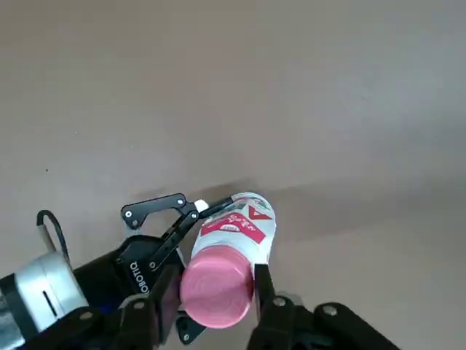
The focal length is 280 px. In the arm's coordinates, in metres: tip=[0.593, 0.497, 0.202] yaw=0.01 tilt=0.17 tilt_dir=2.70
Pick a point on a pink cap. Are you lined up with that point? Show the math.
Pink cap: at (217, 286)
Where the gripper would land: (218, 275)
Offset right in the picture ≈ 0.003 m
Offset up in the picture ≈ 0.000 m
Picture right, in the arm's axes = (cos(yaw), sin(yaw)) = (cos(0.01), sin(0.01)) = (1.000, 0.010)
Picture up, in the arm's axes = (-sin(yaw), cos(yaw)) = (-0.010, 1.000)
Move = offset right * picture right + offset up * picture up = 0.003 * (1.000, 0.010) + 0.000 * (-0.010, 1.000) = (0.003, 0.000) m
New position = tip + move = (0.593, 0.497) + (0.003, 0.000) = (0.596, 0.497) m
Length of the move = sqrt(0.003^2 + 0.000^2) = 0.003 m
Lined up (within 0.02 m)? 0.003 < 0.02, so yes
